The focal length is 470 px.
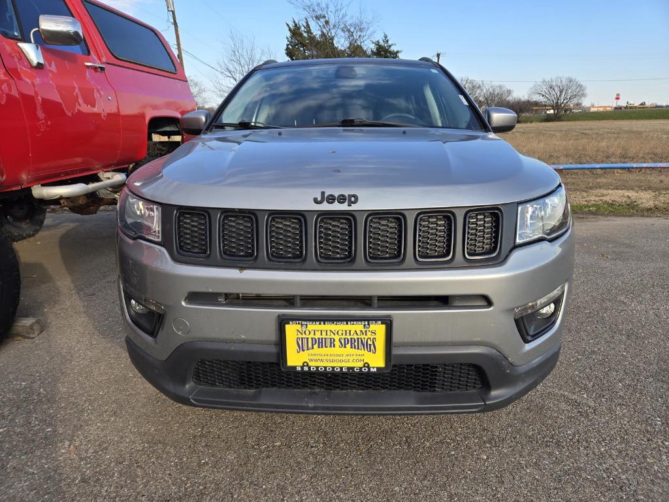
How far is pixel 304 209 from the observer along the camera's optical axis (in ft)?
5.19

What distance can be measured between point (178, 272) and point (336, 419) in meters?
1.03

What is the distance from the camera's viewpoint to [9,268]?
2.63 metres

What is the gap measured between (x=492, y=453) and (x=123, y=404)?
1705mm

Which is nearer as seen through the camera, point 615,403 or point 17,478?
point 17,478

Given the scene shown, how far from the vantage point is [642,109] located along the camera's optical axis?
7844 centimetres

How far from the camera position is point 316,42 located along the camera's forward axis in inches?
966

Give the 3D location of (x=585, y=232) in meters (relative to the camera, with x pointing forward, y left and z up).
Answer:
(5.64, -3.02, 0.22)

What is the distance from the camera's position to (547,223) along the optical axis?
1.75 metres

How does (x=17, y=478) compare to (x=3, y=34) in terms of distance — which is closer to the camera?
(x=17, y=478)

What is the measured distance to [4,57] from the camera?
269cm

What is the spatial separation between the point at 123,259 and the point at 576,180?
9.73m

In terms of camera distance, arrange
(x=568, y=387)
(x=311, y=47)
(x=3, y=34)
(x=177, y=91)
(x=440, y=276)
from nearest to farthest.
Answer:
(x=440, y=276)
(x=568, y=387)
(x=3, y=34)
(x=177, y=91)
(x=311, y=47)

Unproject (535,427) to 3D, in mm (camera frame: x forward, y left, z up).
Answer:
(2078, -891, -781)

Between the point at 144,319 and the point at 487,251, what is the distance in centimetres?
132

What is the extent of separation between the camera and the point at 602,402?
2.25 metres

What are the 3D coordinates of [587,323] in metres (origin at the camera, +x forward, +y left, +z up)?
(3.11, -1.67, -0.48)

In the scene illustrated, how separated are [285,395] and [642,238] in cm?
513

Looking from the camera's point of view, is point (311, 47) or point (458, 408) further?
point (311, 47)

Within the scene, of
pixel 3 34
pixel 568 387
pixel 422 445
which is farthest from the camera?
pixel 3 34

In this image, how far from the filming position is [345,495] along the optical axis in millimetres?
1726

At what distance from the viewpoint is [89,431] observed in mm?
2072

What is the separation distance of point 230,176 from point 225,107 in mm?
1395
